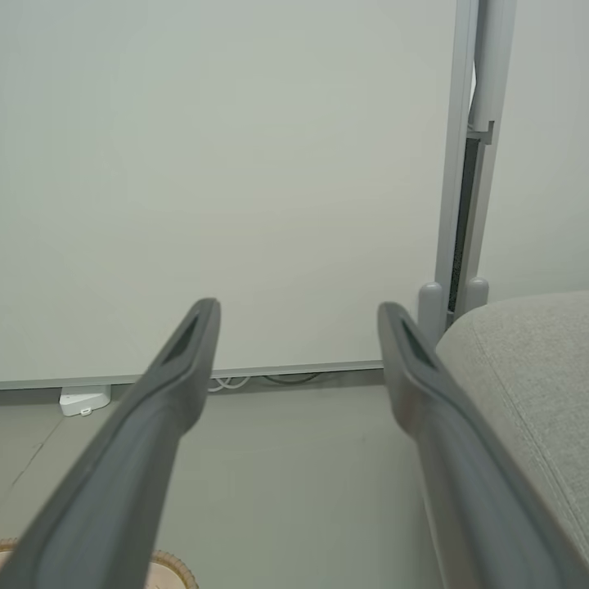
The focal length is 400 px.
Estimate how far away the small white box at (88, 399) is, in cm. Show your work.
Physical span ~ 9.6 cm
Edge pixels: (59, 402), (109, 398)
Apparent span = sqrt((109 - 59)**2 + (402 - 398)**2) = 50 px
Depth = focal length * physical span / apparent span = 400 * 9.6 / 50 = 76.8 cm
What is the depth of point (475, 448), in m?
0.067
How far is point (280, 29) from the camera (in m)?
0.524
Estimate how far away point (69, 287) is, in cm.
69.5
